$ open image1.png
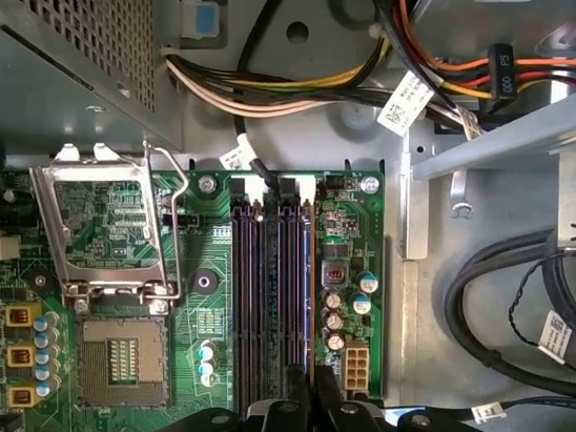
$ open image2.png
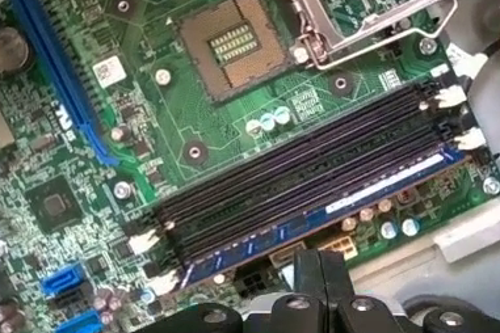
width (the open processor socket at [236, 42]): 0.040 m
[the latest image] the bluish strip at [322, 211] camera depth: 0.221 m
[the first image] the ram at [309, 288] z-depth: 0.174 m
